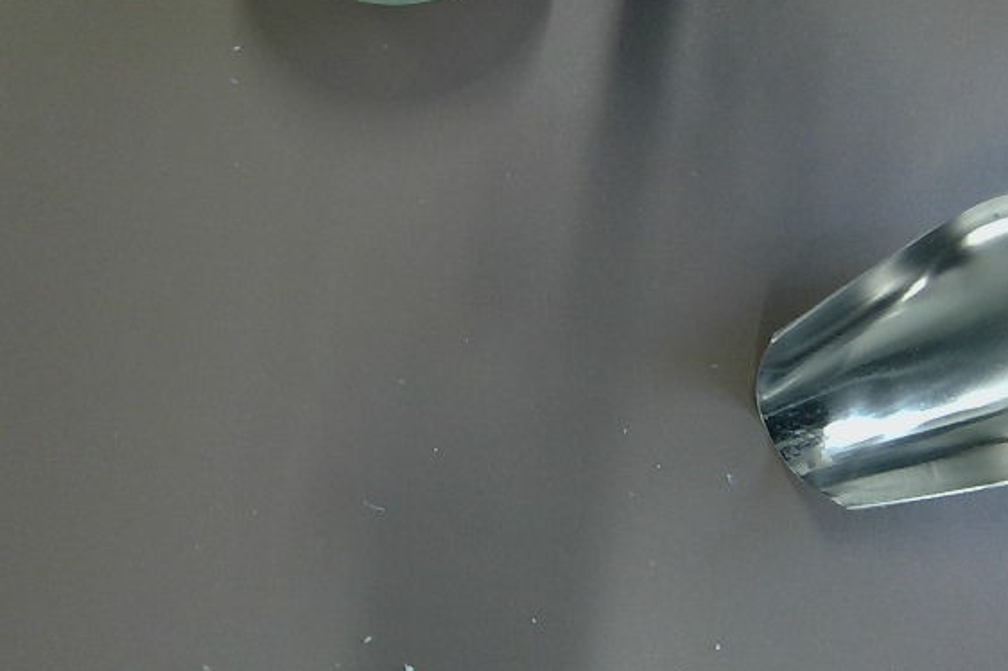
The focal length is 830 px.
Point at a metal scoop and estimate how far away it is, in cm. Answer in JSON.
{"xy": [969, 347], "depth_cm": 29.1}
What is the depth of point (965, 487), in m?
0.293
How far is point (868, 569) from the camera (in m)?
0.313
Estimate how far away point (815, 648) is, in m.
0.311
